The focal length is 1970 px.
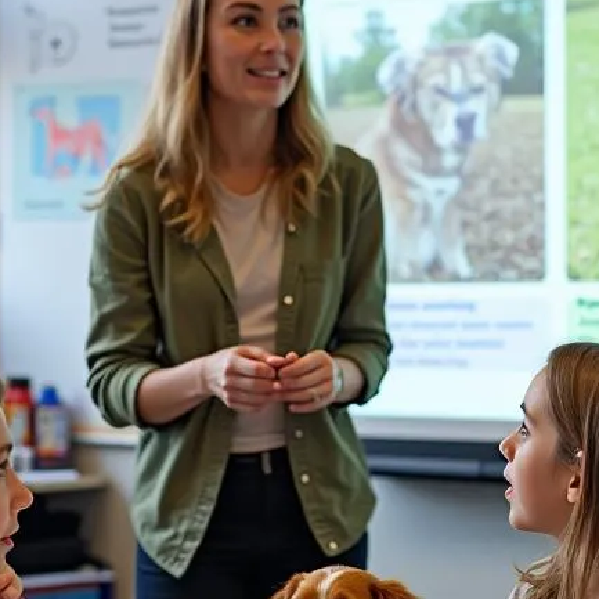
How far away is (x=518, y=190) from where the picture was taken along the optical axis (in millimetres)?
4099

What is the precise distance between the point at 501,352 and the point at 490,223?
10.8 inches

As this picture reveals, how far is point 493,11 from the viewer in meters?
4.11

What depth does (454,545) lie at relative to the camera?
4.20 metres

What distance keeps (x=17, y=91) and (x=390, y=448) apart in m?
1.48

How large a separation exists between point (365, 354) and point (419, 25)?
1214 millimetres

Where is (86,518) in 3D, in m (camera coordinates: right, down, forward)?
(-0.53, 0.55, 4.91)

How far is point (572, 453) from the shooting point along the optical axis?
2.46 m

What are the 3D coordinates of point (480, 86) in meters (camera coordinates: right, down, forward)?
(0.38, -0.45, 4.15)

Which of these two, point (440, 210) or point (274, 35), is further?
point (440, 210)

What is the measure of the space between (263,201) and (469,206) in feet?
3.27

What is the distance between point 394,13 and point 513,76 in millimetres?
323

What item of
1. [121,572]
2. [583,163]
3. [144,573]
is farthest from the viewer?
[121,572]

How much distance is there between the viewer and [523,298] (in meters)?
4.07

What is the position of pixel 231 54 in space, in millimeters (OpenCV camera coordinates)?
(-108, -391, 3192)

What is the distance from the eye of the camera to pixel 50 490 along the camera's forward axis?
478cm

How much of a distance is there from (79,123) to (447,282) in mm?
1194

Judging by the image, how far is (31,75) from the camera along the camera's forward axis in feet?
16.4

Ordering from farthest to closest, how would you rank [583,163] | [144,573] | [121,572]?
[121,572] > [583,163] > [144,573]

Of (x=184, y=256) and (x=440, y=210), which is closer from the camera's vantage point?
(x=184, y=256)

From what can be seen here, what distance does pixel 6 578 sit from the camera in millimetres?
2388

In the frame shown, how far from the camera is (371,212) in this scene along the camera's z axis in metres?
3.32
